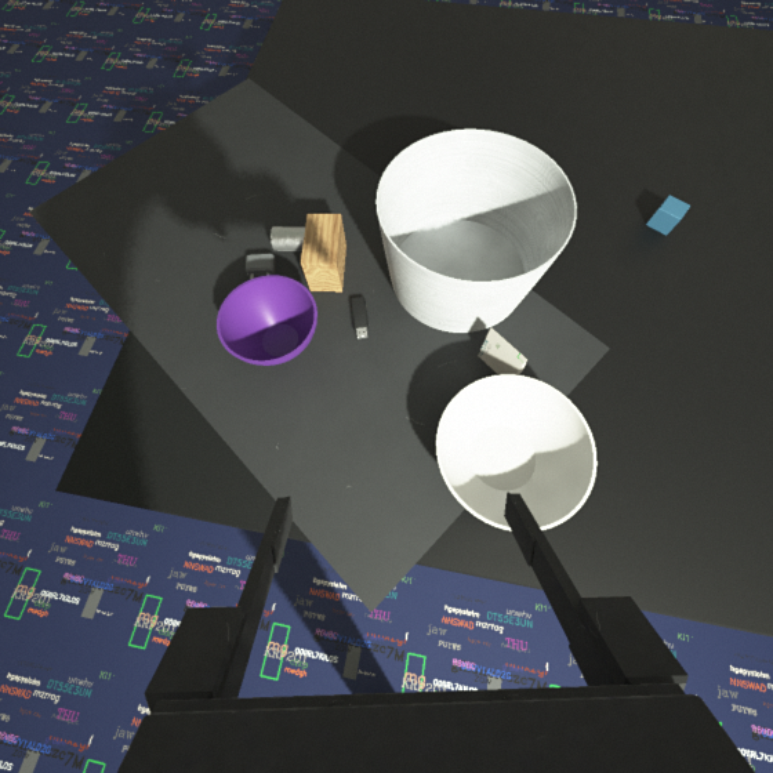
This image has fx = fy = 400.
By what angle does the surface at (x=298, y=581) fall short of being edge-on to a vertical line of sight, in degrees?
90

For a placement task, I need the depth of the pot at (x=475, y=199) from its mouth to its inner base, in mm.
113

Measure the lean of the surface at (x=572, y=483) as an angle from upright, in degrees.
34

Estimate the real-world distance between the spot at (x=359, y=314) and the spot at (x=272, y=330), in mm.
105

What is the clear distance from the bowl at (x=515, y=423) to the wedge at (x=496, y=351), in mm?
11

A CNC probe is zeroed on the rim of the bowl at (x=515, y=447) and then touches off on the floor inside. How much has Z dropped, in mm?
47

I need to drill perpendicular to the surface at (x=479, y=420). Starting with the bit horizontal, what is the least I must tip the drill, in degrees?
50

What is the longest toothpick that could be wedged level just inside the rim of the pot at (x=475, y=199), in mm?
191

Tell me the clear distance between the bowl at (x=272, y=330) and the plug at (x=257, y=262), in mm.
41

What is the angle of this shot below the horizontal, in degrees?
69

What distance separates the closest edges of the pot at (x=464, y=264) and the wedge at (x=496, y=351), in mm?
21

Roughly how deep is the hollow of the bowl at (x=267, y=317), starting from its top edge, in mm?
51

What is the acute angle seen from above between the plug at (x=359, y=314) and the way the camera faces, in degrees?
5

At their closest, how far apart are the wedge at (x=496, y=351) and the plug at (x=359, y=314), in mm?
130

